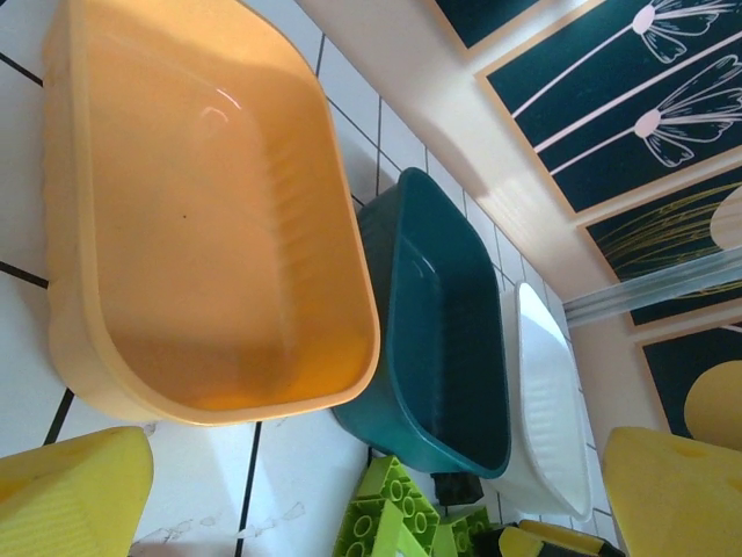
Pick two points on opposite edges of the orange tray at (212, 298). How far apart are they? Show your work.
True span ≈ 16.1 cm
Opposite edges: (47, 215), (350, 205)
Apparent span = √((350 − 47)² + (215 − 205)²) = 303 px
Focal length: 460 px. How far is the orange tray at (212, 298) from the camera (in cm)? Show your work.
Depth = focal length × true span ÷ apparent span = 460 × 16.1 ÷ 303 = 24.4 cm
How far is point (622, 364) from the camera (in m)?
0.87
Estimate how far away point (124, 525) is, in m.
0.09
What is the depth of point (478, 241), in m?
0.47
